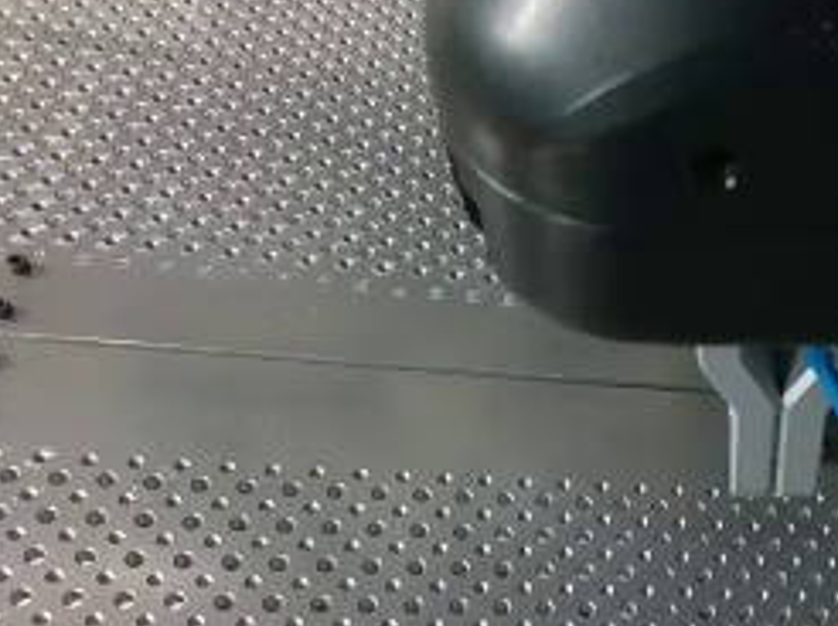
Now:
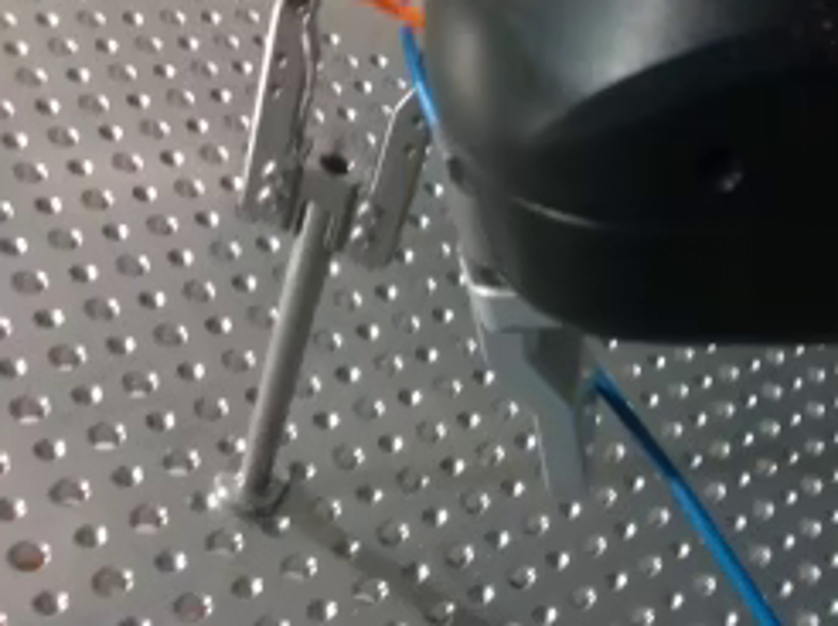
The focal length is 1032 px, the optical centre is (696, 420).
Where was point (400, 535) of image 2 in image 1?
out of view
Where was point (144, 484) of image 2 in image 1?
out of view
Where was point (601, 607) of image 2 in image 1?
out of view
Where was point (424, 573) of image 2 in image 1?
out of view
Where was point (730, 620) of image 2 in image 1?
out of view
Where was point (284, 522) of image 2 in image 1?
out of view
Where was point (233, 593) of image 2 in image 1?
out of view
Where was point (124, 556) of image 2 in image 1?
out of view
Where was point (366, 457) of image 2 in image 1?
out of view
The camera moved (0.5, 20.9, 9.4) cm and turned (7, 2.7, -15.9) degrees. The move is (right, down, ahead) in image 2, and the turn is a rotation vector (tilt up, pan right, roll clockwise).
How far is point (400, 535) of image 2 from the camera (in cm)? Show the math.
Match in image 1: out of view, so can't triangulate
Depth: about 30.6 cm
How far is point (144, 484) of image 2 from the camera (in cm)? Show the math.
Match in image 1: out of view, so can't triangulate
Depth: about 28.0 cm
